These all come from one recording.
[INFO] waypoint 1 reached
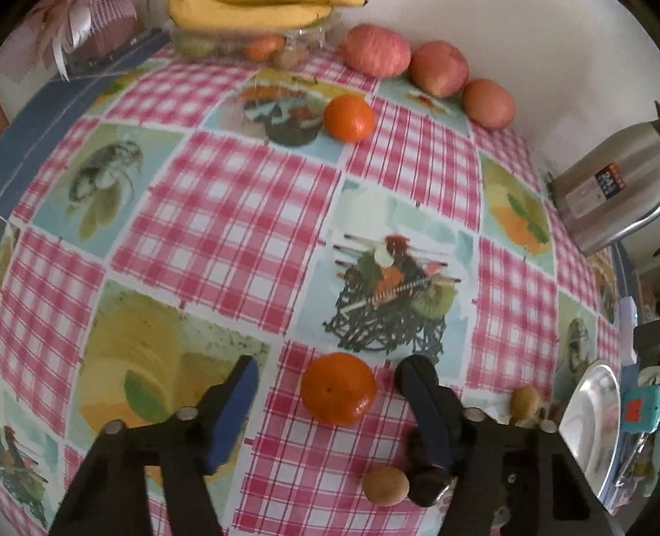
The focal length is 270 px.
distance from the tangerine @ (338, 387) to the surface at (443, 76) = 335mm
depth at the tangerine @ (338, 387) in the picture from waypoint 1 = 114mm
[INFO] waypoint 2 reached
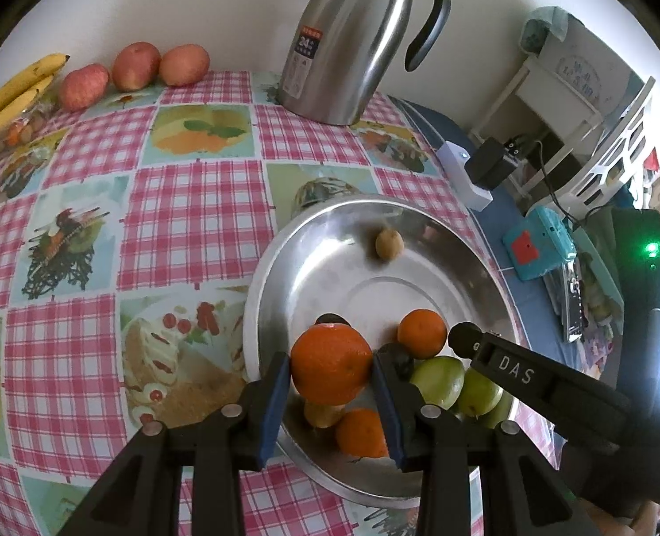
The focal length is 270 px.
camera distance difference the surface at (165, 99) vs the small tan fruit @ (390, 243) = 35mm
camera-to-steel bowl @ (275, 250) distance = 163mm
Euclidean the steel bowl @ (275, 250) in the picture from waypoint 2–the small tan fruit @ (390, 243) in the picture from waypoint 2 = 100mm
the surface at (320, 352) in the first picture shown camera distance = 146mm
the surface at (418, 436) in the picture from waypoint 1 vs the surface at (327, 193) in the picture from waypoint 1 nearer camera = The surface at (418, 436) in the picture from waypoint 1
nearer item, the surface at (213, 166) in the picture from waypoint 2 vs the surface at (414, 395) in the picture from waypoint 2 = The surface at (414, 395) in the picture from waypoint 2
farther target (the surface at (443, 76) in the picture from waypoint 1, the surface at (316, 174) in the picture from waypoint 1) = The surface at (443, 76) in the picture from waypoint 1
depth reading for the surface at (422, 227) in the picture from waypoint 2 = 238mm
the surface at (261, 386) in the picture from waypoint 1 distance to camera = 132mm
